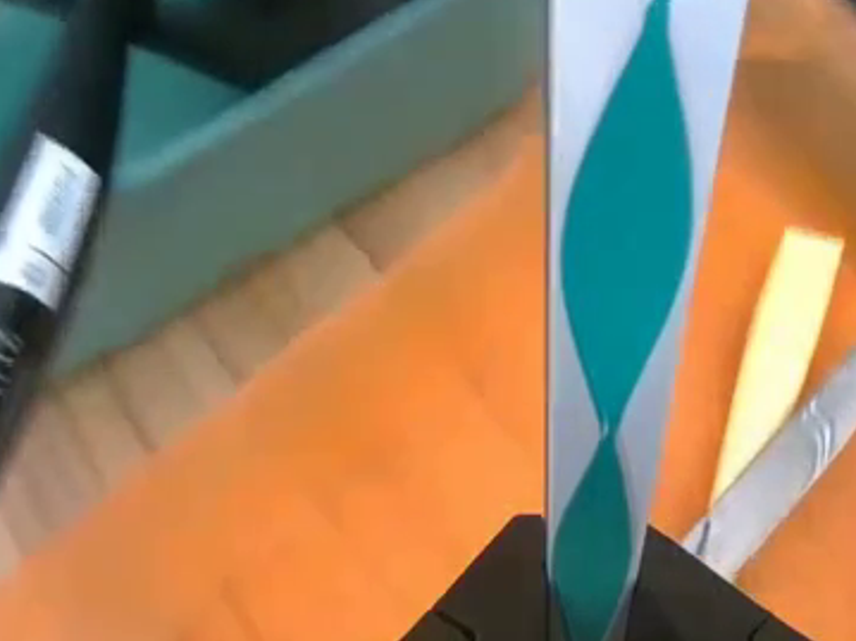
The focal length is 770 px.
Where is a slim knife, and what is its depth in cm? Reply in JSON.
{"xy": [726, 539], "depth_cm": 21.0}
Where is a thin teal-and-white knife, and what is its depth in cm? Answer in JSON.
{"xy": [642, 34], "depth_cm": 5.6}
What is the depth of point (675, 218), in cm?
6.3
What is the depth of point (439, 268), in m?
0.247
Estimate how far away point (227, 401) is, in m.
0.244
